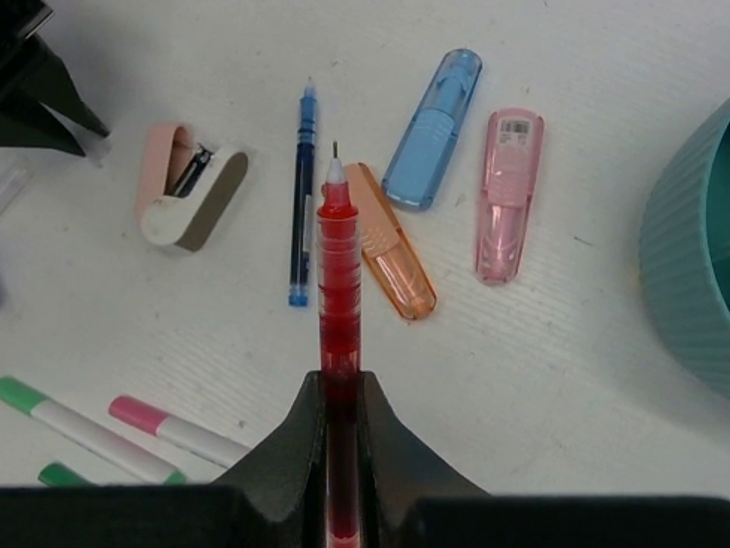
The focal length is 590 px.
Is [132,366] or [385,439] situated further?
[132,366]

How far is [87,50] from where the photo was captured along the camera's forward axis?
1.127ft

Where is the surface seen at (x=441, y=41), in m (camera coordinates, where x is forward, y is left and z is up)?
(0.314, -0.040, 0.122)

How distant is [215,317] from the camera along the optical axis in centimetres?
31.1

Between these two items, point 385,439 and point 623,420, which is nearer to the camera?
point 385,439

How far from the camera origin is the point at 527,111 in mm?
291

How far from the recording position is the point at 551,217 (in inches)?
11.55

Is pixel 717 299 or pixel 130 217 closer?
pixel 717 299

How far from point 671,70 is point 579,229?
90mm

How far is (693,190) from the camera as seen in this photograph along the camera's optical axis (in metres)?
0.203

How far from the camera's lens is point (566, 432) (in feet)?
0.915

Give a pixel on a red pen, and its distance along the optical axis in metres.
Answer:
[336,278], 0.126 metres

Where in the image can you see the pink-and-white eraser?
(193, 188)

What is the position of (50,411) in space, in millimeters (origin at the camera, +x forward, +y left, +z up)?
(310, 172, -75)

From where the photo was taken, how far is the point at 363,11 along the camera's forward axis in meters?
0.322

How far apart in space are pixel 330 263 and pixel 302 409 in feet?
0.102

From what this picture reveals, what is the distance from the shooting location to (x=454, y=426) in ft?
0.939

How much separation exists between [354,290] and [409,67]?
21.7 cm

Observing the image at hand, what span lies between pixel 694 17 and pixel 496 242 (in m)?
0.150
